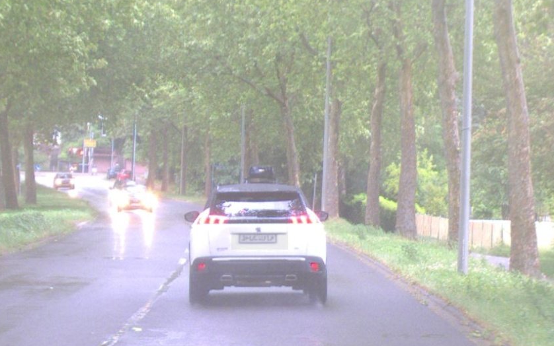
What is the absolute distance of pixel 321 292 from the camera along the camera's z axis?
28067 mm

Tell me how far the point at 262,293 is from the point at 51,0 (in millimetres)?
24847

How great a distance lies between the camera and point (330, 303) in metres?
27.8

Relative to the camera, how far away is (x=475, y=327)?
26060 millimetres

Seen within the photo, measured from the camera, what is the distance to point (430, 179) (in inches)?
2561

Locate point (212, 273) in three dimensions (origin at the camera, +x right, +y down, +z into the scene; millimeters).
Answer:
(-784, 1218, 27630)

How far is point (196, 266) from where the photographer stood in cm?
2768

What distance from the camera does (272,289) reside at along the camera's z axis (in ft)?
90.0

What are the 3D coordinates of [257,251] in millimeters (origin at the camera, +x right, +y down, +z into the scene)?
(-238, 958, 27563)

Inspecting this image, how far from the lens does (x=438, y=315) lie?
28.4 m

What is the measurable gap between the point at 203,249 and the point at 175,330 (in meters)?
3.33

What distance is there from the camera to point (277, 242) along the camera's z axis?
27718mm

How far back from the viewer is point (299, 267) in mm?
27764

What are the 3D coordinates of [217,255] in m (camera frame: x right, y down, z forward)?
(-0.73, 1.01, 27.83)
